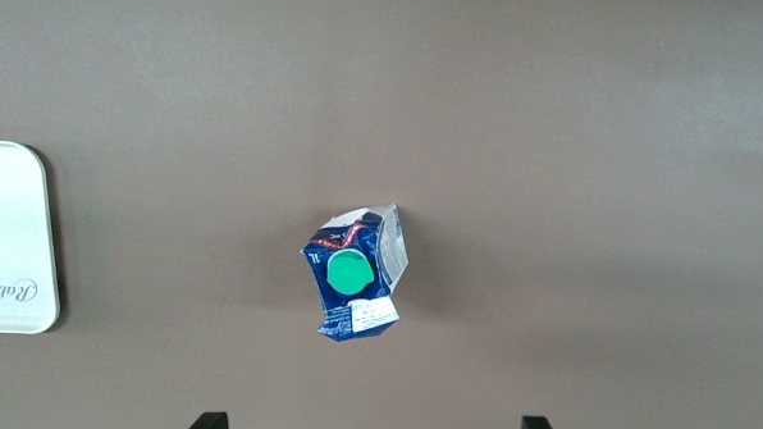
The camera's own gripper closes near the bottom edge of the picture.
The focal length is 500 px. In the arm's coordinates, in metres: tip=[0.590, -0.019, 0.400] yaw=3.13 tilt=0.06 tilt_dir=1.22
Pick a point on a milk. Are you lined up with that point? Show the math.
Milk: pixel (356, 274)
Where the gripper would land: (406, 240)
Error right in the picture ≈ -0.032 m
Error up in the picture ≈ 0.006 m, after correcting for the viewing angle (in raw pixels, the point is below the landing spot)
Picture right, in the arm's axes = (cos(yaw), sin(yaw)) = (cos(3.13), sin(3.13)) = (-1.000, 0.012)
Picture up, in the arm's axes = (-sin(yaw), cos(yaw)) = (-0.012, -1.000)
Move = error right * picture right + error up * picture up = -0.032 * (-1.000, 0.012) + 0.006 * (-0.012, -1.000) = (0.032, -0.006) m
New position = tip + move = (0.590, -0.019) + (0.032, -0.006) = (0.622, -0.025) m
Distance to move = sqrt(0.032^2 + (-0.006)^2) = 0.033 m
Lined up (within 0.02 m)? 0.033 >= 0.02, so no
